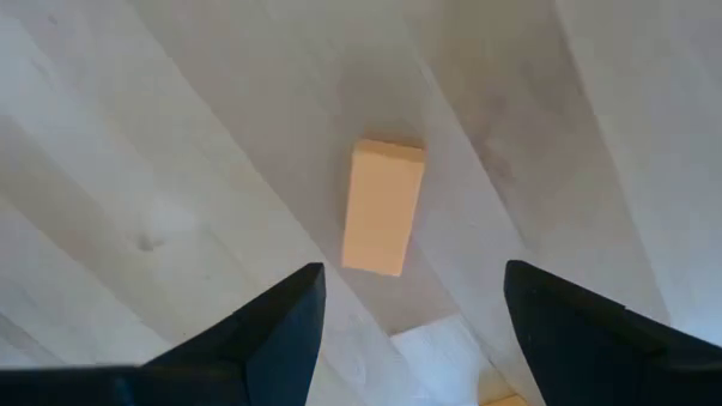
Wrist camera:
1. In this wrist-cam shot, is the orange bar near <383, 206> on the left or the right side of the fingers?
Left.
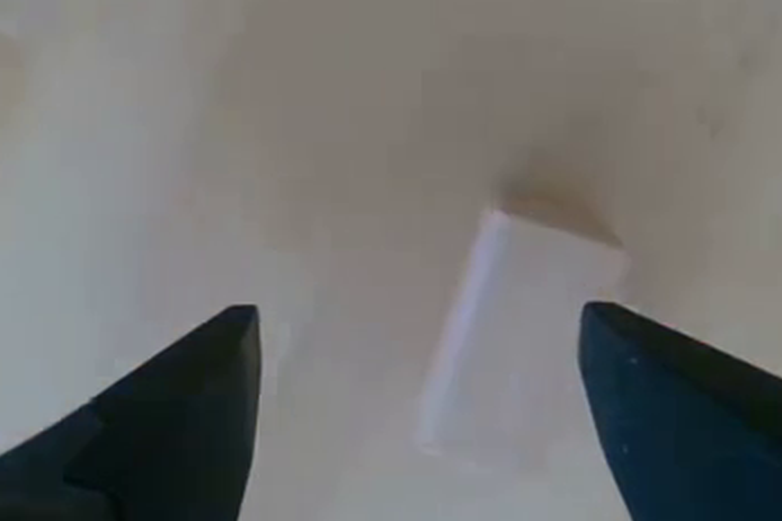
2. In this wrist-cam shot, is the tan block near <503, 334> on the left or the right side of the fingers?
Right.
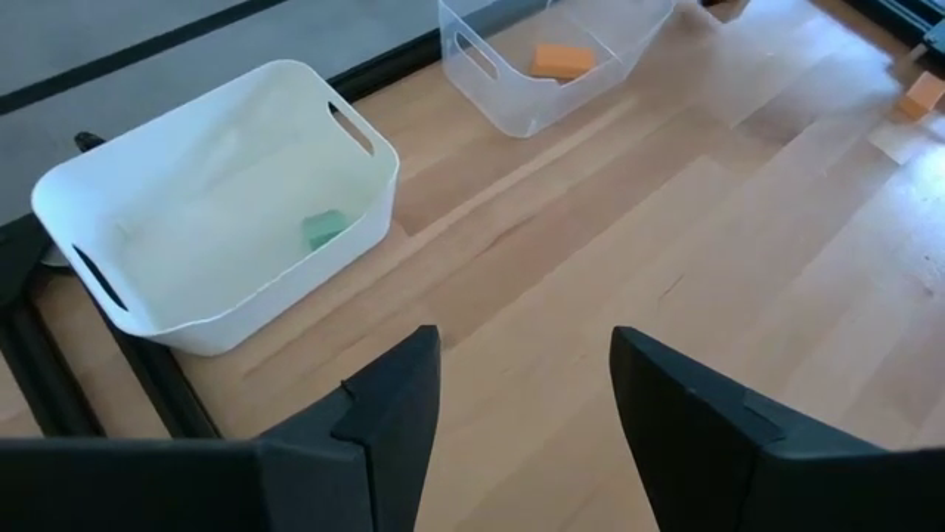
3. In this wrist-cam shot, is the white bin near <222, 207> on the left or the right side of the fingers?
Left.
